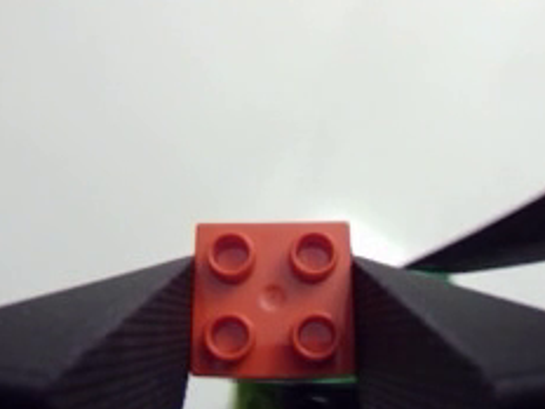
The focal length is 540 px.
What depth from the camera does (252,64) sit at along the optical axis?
0.500 meters

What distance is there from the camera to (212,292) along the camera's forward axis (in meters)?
0.110

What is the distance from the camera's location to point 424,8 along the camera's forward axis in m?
0.595

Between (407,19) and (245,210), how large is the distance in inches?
12.70

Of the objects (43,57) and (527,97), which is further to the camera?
(527,97)

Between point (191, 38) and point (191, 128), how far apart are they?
4.60 inches

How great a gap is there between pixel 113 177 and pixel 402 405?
0.371 metres

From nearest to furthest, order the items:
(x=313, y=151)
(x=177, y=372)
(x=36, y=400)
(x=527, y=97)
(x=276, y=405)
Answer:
1. (x=36, y=400)
2. (x=177, y=372)
3. (x=276, y=405)
4. (x=313, y=151)
5. (x=527, y=97)

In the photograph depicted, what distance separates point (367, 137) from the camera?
0.471m

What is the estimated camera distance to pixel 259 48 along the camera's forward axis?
0.514 m

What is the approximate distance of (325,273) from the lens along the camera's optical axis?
0.107m

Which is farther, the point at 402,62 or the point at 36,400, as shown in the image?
the point at 402,62

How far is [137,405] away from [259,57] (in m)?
0.469

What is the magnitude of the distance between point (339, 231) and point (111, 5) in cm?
49.6

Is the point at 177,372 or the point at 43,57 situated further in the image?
the point at 43,57

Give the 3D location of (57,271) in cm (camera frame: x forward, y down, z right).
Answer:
(36.2, 5.2, -15.4)

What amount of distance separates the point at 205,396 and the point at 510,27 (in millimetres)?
560

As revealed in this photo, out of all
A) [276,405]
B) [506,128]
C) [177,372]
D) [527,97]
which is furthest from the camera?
[527,97]

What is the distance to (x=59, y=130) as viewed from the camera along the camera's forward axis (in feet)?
1.402

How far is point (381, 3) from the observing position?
23.15 inches

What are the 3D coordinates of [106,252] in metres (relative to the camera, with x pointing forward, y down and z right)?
(0.376, 0.037, -0.120)

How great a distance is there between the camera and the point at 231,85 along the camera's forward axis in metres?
0.482

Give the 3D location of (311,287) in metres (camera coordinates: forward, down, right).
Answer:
(0.108, 0.017, 0.008)
